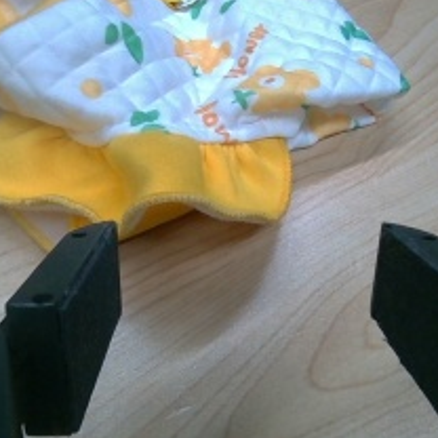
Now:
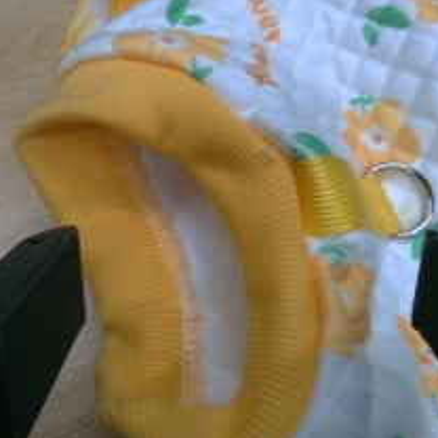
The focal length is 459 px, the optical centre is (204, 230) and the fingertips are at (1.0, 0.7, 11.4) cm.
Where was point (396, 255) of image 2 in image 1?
[179, 17]
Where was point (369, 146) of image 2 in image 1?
out of view
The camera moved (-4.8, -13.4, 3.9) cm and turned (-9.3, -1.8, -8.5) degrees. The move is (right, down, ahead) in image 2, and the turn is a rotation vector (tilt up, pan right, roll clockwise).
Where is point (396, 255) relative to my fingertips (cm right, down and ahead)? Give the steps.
Same point in image 1: (179, 17)
Lens distortion: small
Corrected for the turn = (179, 17) rotated by (9.3, 1.8, 8.5) degrees = (232, -82)
Shift in y = -82 - 255 = -337 px
Pixels from centre = -82 - 230 = -312 px
Depth = (focal length * move down - pixels from centre * move ahead) / shift = (459 * (-13.4) - (-312) * 3.9) / (-337) = (-6150.6 - (-1216.8)) / (-337) = -4933.8 / (-337) = 14.6 cm
Right of the camera = (x - centre x) * depth / focal length = (396 - 204) * 14.6 / 459 = 6.1 cm
Down from the camera = (y - centre y) * depth / focal length = (255 - 230) * 14.6 / 459 = 0.8 cm
Offset = (right, down, depth) - fingertips = (6.1, 0.8, 14.6) - (1.0, 0.7, 11.4) = (5.1, 0.1, 3.2) cm
Between the fingers? no
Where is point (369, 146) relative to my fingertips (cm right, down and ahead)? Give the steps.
Same point in image 1: out of view, so can't triangulate
Estimated depth ~ 15.1 cm
Right of the camera = (x - centre x) * depth / focal length = (369 - 204) * 15.1 / 459 = 5.4 cm
Down from the camera = (y - centre y) * depth / focal length = (146 - 230) * 15.1 / 459 = -2.8 cm
Offset = (right, down, depth) - fingertips = (5.4, -2.8, 15.1) - (1.0, 0.7, 11.4) = (4.4, -3.5, 3.7) cm
Between the fingers? no
